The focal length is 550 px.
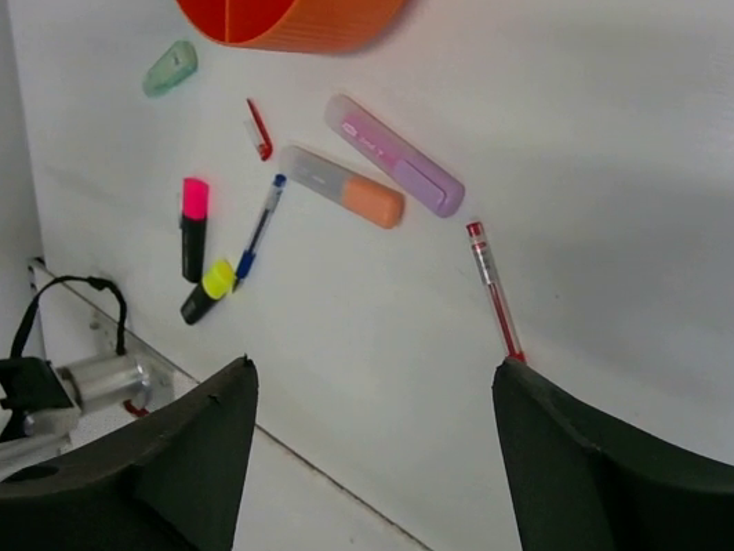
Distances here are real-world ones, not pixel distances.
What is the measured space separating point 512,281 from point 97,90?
1.724ft

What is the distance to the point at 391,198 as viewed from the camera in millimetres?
355

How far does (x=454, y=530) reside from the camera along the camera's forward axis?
15.72 inches

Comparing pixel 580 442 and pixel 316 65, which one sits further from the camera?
pixel 316 65

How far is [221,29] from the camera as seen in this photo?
321mm

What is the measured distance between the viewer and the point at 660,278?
26.8 cm

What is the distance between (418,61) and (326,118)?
3.13 inches

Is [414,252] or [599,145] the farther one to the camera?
[414,252]

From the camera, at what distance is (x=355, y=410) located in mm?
444

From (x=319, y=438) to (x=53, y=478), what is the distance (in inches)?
16.93

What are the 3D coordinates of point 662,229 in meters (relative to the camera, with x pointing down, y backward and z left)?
(-0.022, -0.262, -0.146)

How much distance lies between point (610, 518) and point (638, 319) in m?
0.233

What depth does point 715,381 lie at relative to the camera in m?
0.260

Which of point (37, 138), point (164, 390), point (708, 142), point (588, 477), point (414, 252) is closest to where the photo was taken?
point (588, 477)

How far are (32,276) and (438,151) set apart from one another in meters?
0.827

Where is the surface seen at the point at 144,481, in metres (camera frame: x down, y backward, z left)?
(0.029, -0.077, 0.032)

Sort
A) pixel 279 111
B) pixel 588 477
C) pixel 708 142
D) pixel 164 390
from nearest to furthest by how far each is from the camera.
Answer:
pixel 588 477 < pixel 708 142 < pixel 279 111 < pixel 164 390

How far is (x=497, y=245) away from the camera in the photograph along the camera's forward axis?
0.325 meters

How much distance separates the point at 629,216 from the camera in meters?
0.271

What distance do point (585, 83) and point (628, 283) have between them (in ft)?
0.344

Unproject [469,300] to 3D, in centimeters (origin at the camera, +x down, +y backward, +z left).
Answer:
(1.6, -34.7, -6.6)

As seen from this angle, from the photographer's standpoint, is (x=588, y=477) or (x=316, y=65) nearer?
(x=588, y=477)

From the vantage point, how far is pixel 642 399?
28.6 centimetres
